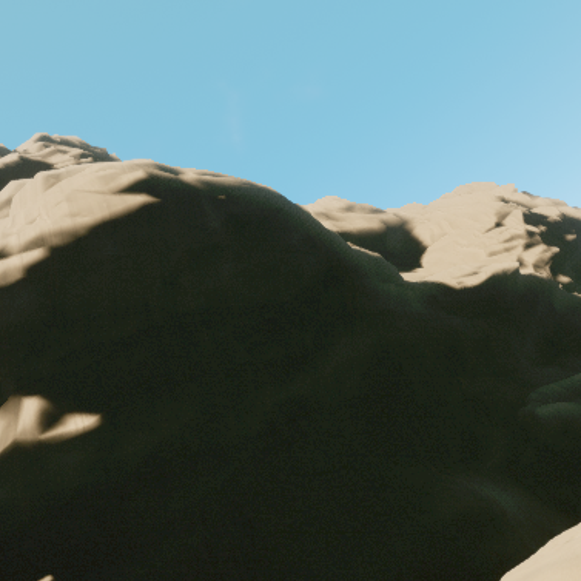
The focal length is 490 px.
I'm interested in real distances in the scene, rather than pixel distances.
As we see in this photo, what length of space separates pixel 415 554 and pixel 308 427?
26.6 feet

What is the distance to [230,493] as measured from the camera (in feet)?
75.1

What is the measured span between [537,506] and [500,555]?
24.4 ft

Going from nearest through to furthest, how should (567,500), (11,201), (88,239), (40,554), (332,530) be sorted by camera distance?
(40,554) → (332,530) → (88,239) → (567,500) → (11,201)

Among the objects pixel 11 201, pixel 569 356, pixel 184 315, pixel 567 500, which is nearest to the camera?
pixel 184 315

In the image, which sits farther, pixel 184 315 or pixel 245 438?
pixel 184 315

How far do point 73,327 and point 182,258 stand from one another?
26.6 ft

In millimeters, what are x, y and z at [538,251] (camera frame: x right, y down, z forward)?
(27506, -4298, 56887)

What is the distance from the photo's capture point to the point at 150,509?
20.7 meters

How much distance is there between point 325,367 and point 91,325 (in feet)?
47.6

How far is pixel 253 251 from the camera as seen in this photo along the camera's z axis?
33291 mm

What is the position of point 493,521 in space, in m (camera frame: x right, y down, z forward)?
(9.92, 11.37, 24.84)

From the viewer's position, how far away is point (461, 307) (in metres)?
44.0

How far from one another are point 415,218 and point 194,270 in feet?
166

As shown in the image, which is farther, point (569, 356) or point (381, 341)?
point (569, 356)

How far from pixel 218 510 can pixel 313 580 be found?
500 cm

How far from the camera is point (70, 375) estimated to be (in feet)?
74.6

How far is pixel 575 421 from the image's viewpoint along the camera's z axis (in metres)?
29.7

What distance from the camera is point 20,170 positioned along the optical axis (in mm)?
50150

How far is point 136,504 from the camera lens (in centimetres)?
2043

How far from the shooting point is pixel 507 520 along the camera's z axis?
25.2 m

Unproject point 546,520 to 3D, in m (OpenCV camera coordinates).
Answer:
(13.66, 12.36, 27.35)

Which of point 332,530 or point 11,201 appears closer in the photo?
point 332,530
